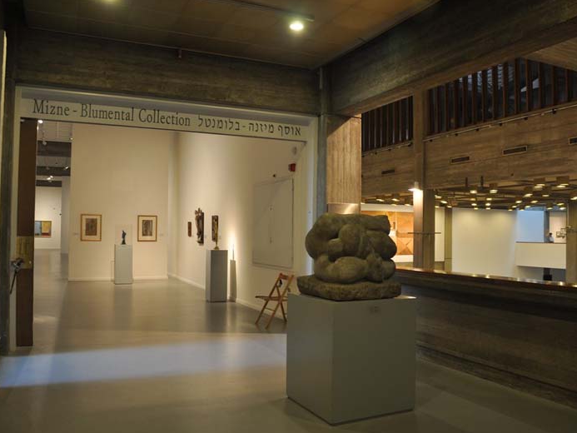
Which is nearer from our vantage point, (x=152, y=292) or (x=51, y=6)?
(x=51, y=6)

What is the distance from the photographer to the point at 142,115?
22.4 ft

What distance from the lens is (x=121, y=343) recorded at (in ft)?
23.2

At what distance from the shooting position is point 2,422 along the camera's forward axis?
4.01 metres

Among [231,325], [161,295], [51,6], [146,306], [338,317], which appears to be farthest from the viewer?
[161,295]

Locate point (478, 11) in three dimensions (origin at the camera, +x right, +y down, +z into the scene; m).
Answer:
(1.75, -1.89, 4.97)

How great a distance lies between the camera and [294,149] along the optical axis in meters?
8.86

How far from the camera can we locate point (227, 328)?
8.25m

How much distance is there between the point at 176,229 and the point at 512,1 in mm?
14878

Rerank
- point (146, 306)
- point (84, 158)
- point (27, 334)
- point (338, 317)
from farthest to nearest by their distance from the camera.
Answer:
point (84, 158), point (146, 306), point (27, 334), point (338, 317)

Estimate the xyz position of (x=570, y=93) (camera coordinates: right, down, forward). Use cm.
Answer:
(481, -209, 914)

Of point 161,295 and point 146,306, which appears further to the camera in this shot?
point 161,295

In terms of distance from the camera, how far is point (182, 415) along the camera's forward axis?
166 inches

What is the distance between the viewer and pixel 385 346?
420cm

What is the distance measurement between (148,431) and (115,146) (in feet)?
45.6

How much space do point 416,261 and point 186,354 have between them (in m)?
7.35

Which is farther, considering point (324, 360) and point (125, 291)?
point (125, 291)

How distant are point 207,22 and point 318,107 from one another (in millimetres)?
2079

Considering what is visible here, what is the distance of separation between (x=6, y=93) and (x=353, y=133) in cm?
434

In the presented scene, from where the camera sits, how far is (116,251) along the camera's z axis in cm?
1500

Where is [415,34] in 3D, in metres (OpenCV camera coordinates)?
(1.36, -1.96, 5.83)

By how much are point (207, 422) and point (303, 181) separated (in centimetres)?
449

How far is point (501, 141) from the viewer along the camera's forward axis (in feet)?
34.6
